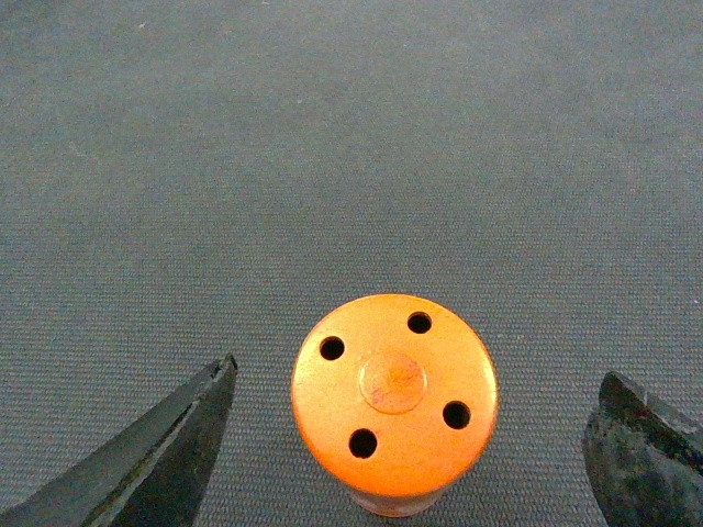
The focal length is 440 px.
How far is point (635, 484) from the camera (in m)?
0.082
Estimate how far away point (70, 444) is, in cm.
17.2
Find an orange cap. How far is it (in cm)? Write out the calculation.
Position in the image: (394, 401)
Opposite edges: (322, 320), (466, 469)
Size in the image = √((466 − 322)² + (469 − 320)²) = 207 px
True size ≈ 4.4 cm
Distance from the camera = focal length × true size ÷ size in the image = 440 × 4.4 ÷ 207 = 9.4 cm
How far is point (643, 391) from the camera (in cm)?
8.9
